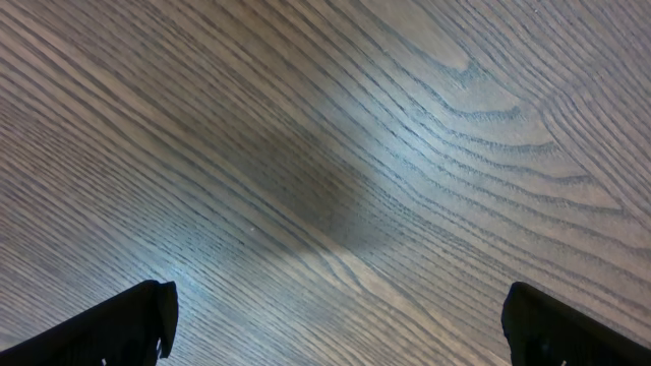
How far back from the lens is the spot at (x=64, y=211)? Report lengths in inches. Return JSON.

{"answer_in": 7.0}

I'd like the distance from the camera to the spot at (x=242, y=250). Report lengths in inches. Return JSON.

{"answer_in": 7.5}

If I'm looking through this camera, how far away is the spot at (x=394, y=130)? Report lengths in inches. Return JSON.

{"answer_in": 7.1}

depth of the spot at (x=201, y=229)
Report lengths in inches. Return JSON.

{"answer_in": 7.3}

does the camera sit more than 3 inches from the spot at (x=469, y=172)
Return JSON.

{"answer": true}

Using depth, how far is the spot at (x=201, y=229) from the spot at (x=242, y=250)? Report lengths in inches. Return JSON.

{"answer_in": 1.0}

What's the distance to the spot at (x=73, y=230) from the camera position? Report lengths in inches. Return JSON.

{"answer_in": 7.1}

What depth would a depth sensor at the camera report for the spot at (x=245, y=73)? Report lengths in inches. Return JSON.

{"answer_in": 6.7}

